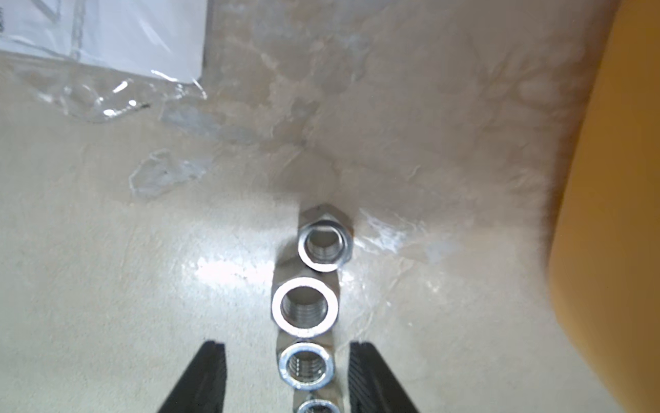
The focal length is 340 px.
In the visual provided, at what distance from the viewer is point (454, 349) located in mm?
151

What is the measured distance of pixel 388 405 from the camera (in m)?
0.08

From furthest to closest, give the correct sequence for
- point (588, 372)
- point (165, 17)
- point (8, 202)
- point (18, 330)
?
1. point (588, 372)
2. point (18, 330)
3. point (8, 202)
4. point (165, 17)

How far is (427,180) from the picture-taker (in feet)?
0.40

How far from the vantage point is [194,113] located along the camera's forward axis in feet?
0.36

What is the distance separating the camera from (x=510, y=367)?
0.512 ft

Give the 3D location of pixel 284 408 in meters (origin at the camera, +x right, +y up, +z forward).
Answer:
(-0.021, -0.081, 0.159)

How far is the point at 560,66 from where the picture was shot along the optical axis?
4.39 inches

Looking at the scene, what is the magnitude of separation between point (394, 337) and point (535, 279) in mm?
55

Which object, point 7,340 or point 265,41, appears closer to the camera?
point 265,41

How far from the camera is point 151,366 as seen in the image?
147 millimetres

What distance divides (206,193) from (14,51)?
0.242ft

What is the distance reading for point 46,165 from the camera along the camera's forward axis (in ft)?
0.37

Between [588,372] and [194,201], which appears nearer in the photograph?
[194,201]

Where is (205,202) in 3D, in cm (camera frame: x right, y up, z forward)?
(-4.5, 0.2, 12.1)

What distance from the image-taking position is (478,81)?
11.2 centimetres

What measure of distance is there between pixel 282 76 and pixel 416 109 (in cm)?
4.4

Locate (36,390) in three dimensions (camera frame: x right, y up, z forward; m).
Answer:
(-0.133, -0.077, 0.149)

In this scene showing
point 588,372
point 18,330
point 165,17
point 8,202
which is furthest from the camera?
point 588,372

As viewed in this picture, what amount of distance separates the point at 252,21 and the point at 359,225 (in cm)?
7.4

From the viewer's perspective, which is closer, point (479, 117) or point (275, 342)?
point (479, 117)

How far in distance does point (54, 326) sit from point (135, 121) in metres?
0.09

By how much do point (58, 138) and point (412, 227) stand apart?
128mm
